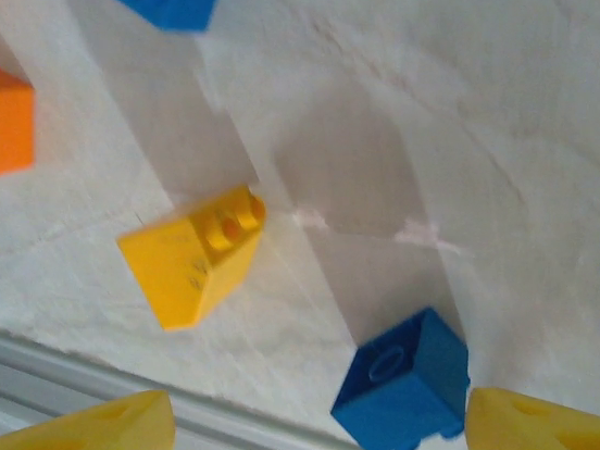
Is the blue lego near (403, 385) less than 1.8 centimeters wide?
[A] No
[B] Yes
A
which way should the blue lego near (403, 385) move sideways to be horizontally centered in the image? select one please.
[A] right
[B] left
B
